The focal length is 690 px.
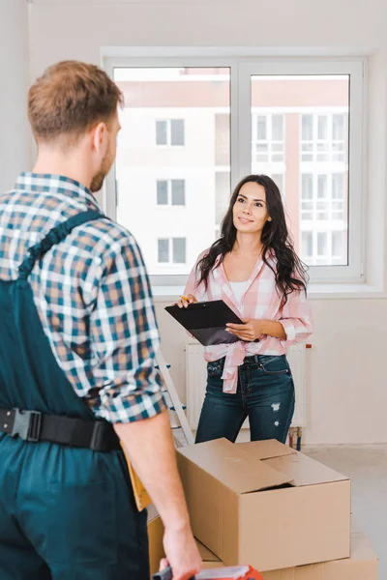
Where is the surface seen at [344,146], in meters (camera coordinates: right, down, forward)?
(0.88, -0.83, 3.98)

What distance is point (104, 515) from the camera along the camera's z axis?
1.05 meters

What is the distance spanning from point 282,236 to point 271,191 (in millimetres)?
163

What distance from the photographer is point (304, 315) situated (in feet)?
7.52

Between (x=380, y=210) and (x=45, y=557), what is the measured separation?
313 centimetres

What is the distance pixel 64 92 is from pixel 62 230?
0.70 ft

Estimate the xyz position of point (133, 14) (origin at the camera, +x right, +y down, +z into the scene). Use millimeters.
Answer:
(-312, -1419, 3549)

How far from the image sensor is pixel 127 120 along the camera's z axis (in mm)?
3895

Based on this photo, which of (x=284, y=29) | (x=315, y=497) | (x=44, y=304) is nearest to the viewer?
(x=44, y=304)

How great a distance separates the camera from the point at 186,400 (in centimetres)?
370

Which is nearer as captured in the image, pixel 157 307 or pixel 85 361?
pixel 85 361

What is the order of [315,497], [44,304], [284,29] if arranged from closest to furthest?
1. [44,304]
2. [315,497]
3. [284,29]

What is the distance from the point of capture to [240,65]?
3.85 m

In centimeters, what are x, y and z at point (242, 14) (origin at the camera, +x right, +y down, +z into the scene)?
(25, -143, 358)

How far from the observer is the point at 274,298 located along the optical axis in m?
2.29

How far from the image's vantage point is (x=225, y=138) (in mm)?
3920

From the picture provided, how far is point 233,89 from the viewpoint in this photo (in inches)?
152

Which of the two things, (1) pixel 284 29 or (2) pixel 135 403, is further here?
(1) pixel 284 29

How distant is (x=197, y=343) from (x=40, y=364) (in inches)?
106

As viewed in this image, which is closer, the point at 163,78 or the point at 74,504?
the point at 74,504

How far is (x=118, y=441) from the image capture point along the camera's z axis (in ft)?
3.54

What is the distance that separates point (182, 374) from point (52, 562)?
8.93ft

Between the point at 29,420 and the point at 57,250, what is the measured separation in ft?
0.88
